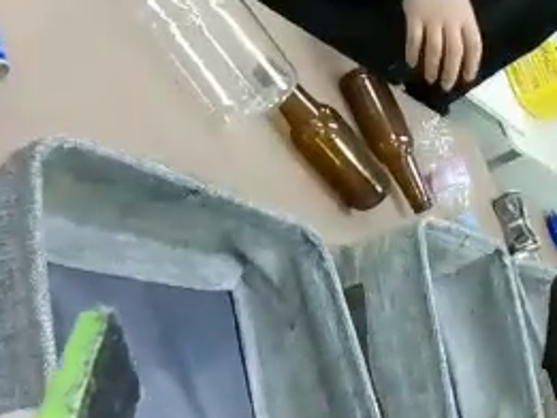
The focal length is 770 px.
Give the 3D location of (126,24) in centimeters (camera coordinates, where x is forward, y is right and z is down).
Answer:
(61.0, -12.4, -14.8)

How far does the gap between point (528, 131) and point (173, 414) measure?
2.062 m

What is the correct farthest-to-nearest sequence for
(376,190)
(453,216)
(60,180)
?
(453,216), (376,190), (60,180)

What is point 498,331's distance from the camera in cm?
85.0

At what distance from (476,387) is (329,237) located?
0.261 meters

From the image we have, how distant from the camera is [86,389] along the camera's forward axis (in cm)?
11.9

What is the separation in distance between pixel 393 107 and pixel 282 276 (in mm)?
452

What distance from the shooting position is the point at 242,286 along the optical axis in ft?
1.890

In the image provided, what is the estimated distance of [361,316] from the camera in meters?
0.622

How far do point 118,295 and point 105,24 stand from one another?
22.9 cm

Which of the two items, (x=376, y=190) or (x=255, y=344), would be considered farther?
(x=376, y=190)

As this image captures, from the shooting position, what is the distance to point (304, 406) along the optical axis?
551 millimetres

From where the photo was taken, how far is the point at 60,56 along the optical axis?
1.725 feet

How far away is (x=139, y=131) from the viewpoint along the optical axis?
57.0 cm

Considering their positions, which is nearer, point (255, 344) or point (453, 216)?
point (255, 344)

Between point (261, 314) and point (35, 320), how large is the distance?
0.274 metres

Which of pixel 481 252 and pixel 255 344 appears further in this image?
pixel 481 252

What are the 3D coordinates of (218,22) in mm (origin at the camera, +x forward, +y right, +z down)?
(626, -50, -153)

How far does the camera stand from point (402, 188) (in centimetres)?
95.2

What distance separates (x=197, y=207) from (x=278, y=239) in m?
0.096

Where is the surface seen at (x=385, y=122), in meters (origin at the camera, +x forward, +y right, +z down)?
(0.930, 0.129, -0.104)

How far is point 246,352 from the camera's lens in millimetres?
558

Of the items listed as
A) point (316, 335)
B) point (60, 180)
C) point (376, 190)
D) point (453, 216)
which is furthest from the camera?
point (453, 216)
